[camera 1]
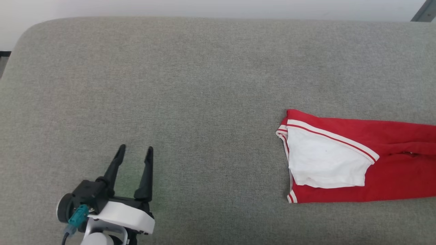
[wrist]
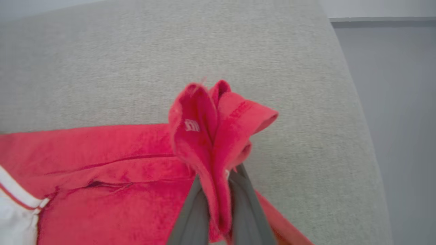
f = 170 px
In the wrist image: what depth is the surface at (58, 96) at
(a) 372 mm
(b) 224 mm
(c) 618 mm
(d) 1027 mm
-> b
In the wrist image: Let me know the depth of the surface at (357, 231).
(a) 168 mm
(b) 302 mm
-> a
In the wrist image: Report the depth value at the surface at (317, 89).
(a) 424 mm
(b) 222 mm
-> b
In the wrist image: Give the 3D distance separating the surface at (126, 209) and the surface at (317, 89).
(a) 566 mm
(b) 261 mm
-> b
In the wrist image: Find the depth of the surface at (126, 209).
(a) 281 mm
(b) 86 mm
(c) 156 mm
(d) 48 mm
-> c
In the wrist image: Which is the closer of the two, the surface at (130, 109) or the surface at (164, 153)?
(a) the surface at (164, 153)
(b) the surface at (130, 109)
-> a
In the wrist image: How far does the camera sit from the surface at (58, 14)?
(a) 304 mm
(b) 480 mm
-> a
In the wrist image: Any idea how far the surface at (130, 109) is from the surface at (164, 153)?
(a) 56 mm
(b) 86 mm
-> b
